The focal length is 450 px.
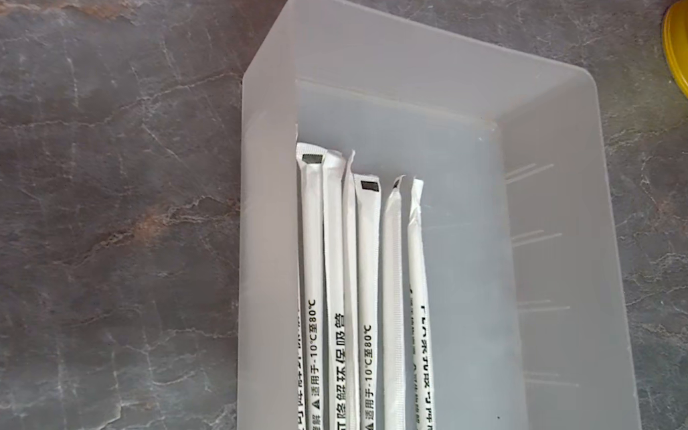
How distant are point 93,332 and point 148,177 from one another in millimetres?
69

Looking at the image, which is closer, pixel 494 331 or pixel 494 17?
pixel 494 331

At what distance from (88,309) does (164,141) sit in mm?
81

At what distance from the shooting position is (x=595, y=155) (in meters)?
0.263

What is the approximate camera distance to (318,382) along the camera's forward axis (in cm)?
20.3

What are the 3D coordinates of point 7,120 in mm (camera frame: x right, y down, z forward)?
(-142, -39, 166)

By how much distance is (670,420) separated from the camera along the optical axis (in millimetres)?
341

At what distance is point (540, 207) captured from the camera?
0.284 m

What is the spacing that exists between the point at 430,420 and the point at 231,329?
0.351 feet

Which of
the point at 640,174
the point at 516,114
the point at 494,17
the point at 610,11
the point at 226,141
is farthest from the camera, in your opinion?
the point at 610,11

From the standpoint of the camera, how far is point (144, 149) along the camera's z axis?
7.68 inches

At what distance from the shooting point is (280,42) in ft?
0.632

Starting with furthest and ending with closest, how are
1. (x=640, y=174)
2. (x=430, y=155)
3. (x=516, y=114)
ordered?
(x=640, y=174) > (x=516, y=114) > (x=430, y=155)

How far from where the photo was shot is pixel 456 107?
11.42 inches

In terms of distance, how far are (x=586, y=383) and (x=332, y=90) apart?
0.610 feet

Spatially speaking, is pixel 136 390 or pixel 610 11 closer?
pixel 136 390

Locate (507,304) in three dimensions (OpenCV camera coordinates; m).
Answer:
(0.088, 0.049, 0.285)

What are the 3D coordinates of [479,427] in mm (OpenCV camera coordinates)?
(67, 105, 254)

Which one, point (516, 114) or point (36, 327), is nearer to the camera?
point (36, 327)

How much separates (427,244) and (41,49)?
214 mm

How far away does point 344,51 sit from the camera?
228 millimetres

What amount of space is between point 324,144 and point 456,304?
0.356 feet

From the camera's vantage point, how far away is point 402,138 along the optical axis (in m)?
0.273
